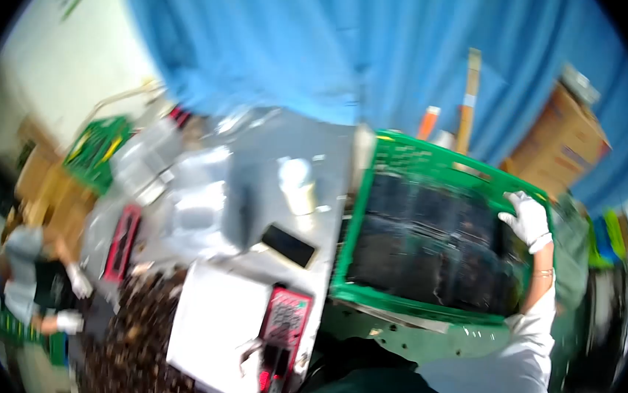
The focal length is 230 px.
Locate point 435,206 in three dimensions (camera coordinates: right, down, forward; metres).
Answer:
(0.325, 0.025, 0.550)

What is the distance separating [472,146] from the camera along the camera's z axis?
80.7 centimetres

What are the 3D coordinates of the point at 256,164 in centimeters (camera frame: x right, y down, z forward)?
(-20.8, -11.7, 79.8)

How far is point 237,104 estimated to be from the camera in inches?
37.75

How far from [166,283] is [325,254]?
0.508 m

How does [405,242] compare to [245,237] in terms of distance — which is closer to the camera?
[405,242]

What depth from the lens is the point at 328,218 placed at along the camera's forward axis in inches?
25.55

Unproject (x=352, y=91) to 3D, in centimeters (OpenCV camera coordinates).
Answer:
(14.5, -39.5, 78.6)

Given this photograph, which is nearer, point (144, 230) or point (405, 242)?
point (405, 242)

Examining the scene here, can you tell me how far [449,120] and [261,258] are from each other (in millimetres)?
896

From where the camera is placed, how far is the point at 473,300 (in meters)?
0.417

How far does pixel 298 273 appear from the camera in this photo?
0.584 metres

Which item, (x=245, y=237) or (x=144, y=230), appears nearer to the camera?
(x=245, y=237)

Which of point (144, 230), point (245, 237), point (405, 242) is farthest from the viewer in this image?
point (144, 230)

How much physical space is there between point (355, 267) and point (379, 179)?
0.264 meters

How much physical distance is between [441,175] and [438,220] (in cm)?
15.7

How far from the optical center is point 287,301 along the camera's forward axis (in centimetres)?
49.1

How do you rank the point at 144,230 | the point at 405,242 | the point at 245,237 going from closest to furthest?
1. the point at 405,242
2. the point at 245,237
3. the point at 144,230

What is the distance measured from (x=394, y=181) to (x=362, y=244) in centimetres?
21.7

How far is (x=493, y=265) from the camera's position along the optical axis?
45.9cm

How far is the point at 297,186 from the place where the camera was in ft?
1.826

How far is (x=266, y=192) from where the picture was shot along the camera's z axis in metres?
0.788

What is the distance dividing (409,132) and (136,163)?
1057 mm
